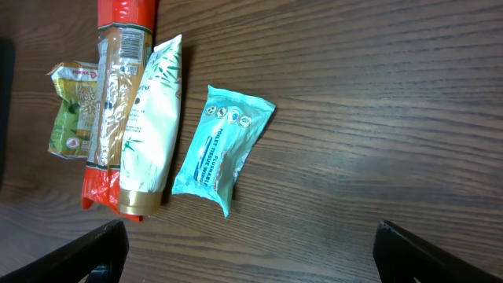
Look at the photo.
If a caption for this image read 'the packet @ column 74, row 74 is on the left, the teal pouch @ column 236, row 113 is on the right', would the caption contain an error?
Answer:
no
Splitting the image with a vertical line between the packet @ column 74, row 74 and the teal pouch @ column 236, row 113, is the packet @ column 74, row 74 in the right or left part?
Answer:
left
